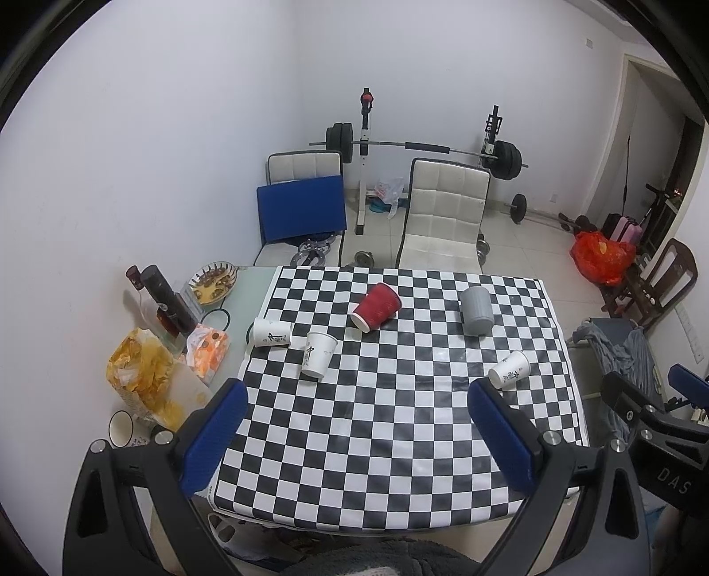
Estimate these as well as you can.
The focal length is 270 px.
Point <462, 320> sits 0.720 meters from the camera.
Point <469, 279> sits 0.819 meters from the camera.
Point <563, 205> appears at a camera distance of 2.296 meters.
